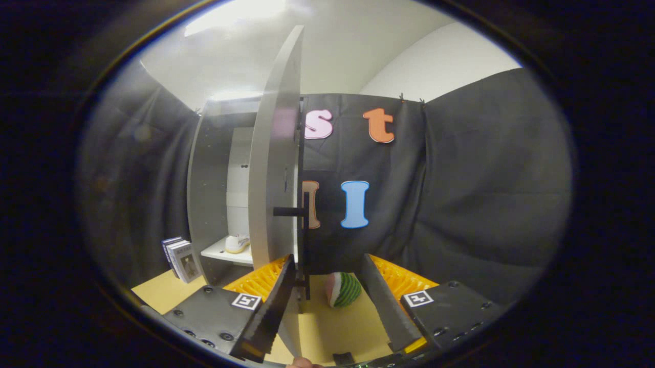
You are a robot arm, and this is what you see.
How far is the striped ball @ column 344, row 289 from me, looking through this camera? Answer in a sentence.
Answer: I'd estimate 0.604 metres.
how far is it the striped ball @ column 344, row 289 to the surface at column 459, row 253
Answer in a sentence.
Answer: The distance is about 0.589 metres.
How far is the surface at column 444, row 271 located from the white shelf @ column 225, row 254? Tell me briefly.
Answer: Roughly 1.014 metres in a straight line.
In this picture, how far from the camera is the white shelf @ column 225, row 254? Tell me briefly.
Answer: Looks like 0.455 metres.
what depth is the surface at column 393, row 119 at
Tell me briefly.
Answer: Around 0.891 metres.
Is the surface at column 374, row 100 nearer the camera than the surface at column 459, row 253 is? Reply YES or NO.
Answer: NO
What is the Euclidean distance between the surface at column 374, row 100 and the surface at column 414, row 222? Answer in a sentence.
Answer: I get 0.913 metres.
